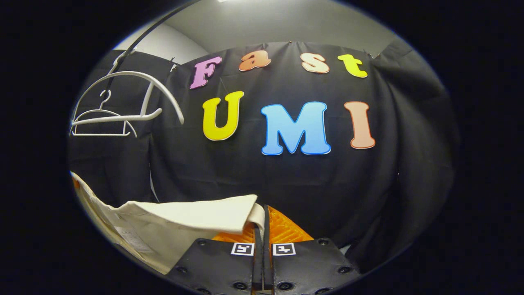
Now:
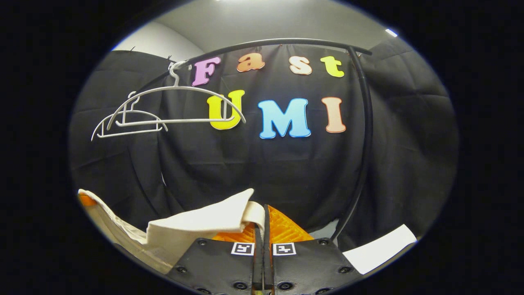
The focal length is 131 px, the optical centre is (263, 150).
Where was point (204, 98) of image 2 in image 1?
[199, 103]
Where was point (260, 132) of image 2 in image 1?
[263, 146]
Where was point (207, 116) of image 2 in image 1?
[201, 123]
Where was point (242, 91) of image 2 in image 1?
[241, 93]
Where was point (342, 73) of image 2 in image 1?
[365, 74]
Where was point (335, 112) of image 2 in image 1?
[362, 122]
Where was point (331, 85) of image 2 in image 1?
[353, 87]
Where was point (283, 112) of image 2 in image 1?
[293, 120]
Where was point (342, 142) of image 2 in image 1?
[370, 161]
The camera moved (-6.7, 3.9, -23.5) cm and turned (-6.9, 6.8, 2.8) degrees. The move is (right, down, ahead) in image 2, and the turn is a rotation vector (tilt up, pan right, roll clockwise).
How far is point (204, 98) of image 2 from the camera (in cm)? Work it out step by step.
In image 1: (199, 103)
Lens distortion: too large to triangulate
Depth ≈ 89.5 cm
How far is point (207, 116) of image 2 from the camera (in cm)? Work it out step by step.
In image 1: (201, 123)
Lens distortion: too large to triangulate
Depth ≈ 90.8 cm
